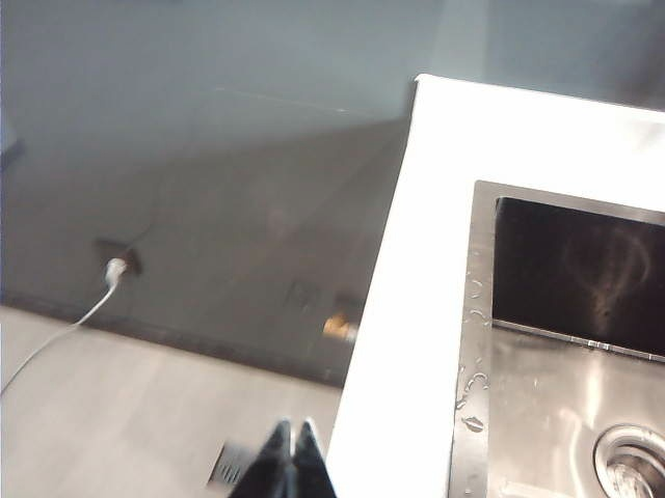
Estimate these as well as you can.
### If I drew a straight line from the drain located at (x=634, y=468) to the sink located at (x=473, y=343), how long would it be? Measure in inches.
approx. 12.4 inches

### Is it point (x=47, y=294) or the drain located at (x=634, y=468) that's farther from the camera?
point (x=47, y=294)

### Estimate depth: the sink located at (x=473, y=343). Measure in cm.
approx. 38.6 centimetres

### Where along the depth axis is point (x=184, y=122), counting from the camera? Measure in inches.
approx. 28.4 inches

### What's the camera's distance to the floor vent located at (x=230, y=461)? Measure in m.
approx. 1.060 metres

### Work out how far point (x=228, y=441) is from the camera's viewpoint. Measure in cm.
approx. 108.4 centimetres

